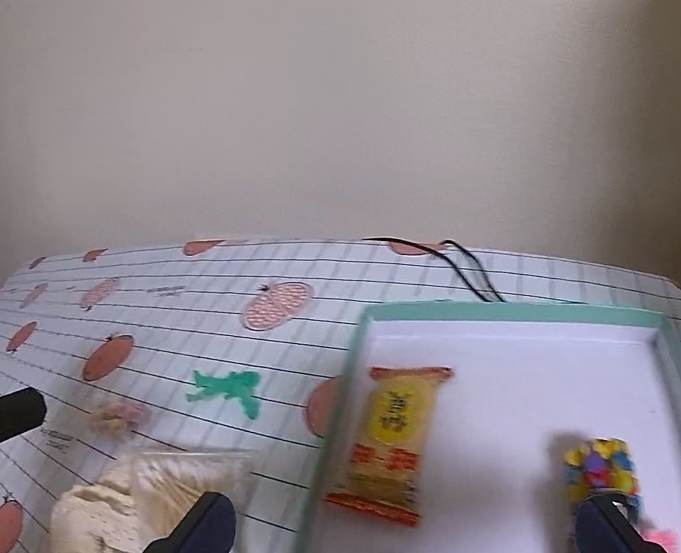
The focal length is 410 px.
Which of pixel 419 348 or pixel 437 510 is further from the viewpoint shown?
pixel 419 348

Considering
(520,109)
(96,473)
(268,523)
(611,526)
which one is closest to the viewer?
(611,526)

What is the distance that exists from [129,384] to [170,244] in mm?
276

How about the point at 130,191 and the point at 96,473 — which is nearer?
the point at 96,473

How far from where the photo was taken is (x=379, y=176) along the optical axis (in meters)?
0.479

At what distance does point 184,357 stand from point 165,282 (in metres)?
0.165

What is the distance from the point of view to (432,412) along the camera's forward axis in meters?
0.246

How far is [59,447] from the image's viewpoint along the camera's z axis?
0.996 ft

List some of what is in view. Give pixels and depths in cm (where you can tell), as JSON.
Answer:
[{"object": "yellow snack packet", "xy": [395, 446], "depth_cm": 20.7}, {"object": "teal-rimmed tray", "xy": [502, 310], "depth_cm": 27.7}, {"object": "black cable", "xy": [479, 264]}, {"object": "colourful block toy", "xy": [599, 466], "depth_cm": 15.5}]

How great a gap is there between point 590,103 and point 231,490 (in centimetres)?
44.6

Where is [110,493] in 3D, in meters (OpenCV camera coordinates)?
(-0.157, 0.127, 0.211)

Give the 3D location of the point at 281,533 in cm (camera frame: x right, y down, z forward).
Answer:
(-3.9, 14.6, 20.5)

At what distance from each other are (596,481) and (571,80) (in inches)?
14.09

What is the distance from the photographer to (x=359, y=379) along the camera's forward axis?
272 mm

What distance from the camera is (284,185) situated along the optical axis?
535 mm

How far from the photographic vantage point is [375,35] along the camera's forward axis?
382 millimetres

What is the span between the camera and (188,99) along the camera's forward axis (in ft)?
1.677

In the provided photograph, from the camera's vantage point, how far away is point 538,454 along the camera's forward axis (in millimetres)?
204
